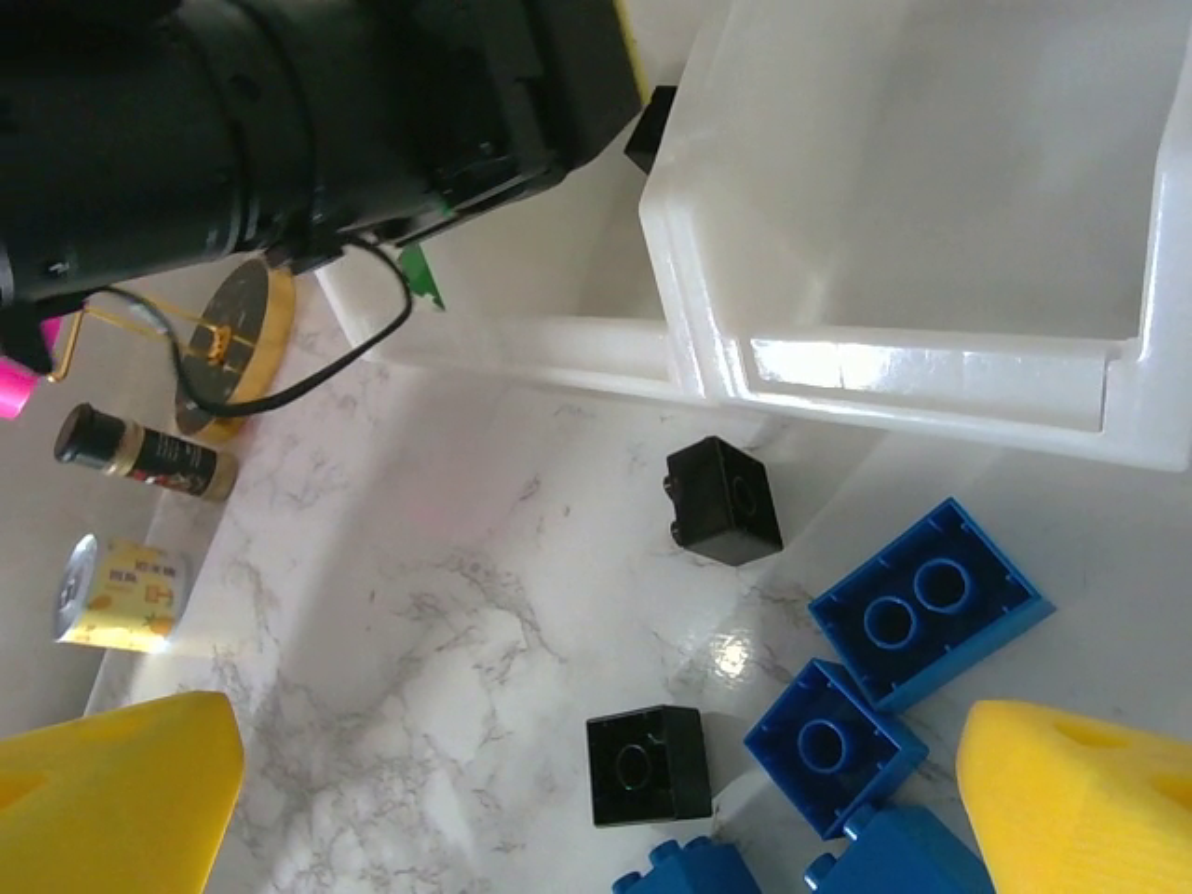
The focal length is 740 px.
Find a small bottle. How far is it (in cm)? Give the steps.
Pixel: (101, 442)
Endpoints: (140, 480), (154, 430)
Apparent size = sqrt((154 - 140)**2 + (480 - 430)**2) = 52 px
Actual size ~ 3.5 cm
Depth = focal length * actual size / apparent size = 740 * 3.5 / 52 = 49.8 cm
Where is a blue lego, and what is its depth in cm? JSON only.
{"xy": [937, 600], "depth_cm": 18.4}
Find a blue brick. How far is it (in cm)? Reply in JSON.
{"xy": [704, 866], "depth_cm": 19.9}
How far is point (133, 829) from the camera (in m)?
0.074
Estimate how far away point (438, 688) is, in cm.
32.2
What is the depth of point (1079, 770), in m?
0.072
